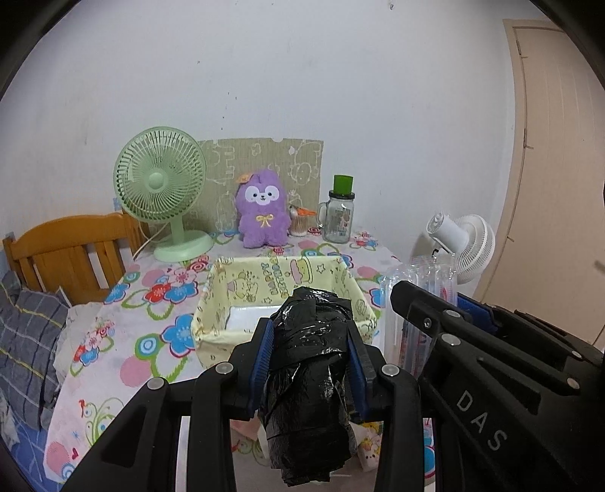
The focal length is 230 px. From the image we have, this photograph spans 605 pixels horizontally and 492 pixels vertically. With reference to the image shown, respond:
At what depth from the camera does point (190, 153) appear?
0.394 m

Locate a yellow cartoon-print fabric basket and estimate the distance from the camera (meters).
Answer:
(280,282), 0.356 meters

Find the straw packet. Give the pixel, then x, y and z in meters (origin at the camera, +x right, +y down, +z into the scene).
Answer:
(395, 328), at (0.055, 0.039, 0.130)

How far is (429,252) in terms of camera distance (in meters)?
0.943

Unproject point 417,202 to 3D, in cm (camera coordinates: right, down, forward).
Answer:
(43.9, -24.0, 80.9)

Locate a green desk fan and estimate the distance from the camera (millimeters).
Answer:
[163, 196], 400 millimeters

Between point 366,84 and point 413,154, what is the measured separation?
0.301m

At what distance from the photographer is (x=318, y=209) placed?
2.410 feet

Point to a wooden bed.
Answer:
(72, 253)

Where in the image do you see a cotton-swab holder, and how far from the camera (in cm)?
(298, 223), 65.5 cm

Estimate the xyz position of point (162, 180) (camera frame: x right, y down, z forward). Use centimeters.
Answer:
(-28.4, -16.8, 38.0)

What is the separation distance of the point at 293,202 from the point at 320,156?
16.6 cm

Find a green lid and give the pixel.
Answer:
(343,185)

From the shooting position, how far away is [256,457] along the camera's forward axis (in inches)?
6.86

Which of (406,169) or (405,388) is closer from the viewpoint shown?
(405,388)

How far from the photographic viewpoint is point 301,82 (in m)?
0.526

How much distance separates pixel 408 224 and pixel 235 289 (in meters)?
0.744

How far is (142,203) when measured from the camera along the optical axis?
1.280 feet

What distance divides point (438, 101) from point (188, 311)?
40.59 inches

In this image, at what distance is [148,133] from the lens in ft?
1.077

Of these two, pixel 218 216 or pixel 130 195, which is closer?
pixel 130 195

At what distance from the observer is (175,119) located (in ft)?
1.613

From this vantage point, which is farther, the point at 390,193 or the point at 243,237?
the point at 390,193
